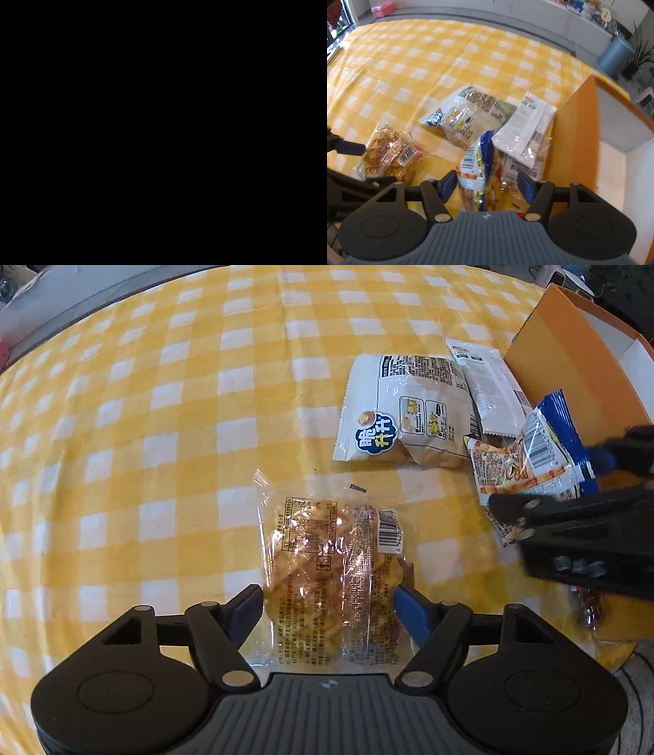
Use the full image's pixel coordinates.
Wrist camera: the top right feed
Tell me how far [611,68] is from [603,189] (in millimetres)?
1380

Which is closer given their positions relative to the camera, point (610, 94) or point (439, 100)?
point (610, 94)

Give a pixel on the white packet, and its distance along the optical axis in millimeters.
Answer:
(528, 130), 203 millimeters

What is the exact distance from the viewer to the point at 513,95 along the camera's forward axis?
254 millimetres

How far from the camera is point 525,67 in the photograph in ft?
0.941

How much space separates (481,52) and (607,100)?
258 mm

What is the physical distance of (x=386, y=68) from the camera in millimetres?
257

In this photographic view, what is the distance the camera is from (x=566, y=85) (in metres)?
0.284

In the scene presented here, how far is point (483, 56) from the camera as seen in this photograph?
286 millimetres

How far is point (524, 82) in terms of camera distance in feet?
0.883

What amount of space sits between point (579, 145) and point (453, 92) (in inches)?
7.65

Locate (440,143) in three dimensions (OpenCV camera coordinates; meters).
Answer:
(-0.068, 0.009, 0.210)

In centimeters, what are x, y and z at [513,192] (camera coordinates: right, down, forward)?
(3.3, 7.2, 19.0)

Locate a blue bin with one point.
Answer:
(615, 55)

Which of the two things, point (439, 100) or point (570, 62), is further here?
point (570, 62)

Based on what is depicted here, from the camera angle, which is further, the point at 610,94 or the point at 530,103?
the point at 530,103

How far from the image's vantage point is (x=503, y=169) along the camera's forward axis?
188mm

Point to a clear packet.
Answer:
[521, 169]

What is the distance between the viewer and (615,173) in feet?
0.711

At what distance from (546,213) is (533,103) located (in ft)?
0.680
